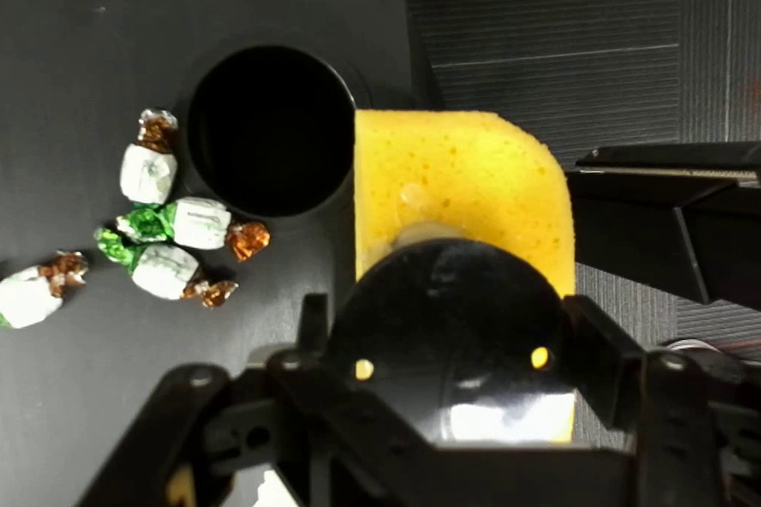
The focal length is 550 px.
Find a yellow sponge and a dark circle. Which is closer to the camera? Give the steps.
Yellow sponge: pixel (455, 170), depth ≈ 16.7 cm
Dark circle: pixel (273, 103), depth ≈ 23.6 cm
Comparison: 16.7 < 23.6
Closer: yellow sponge
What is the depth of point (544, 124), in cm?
105.6
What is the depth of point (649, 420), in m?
0.093
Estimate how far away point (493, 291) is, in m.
0.144
